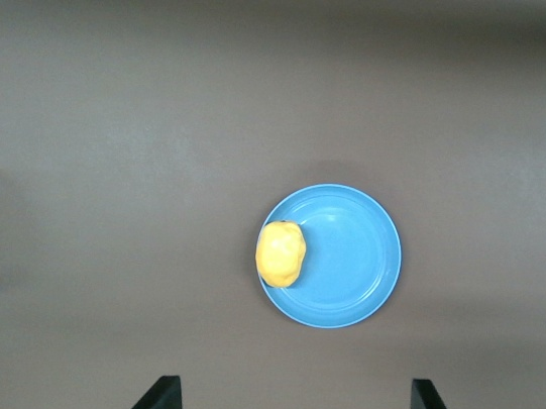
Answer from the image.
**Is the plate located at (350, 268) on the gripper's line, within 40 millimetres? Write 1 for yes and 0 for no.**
0

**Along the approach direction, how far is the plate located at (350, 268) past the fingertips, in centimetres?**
38.7 centimetres.

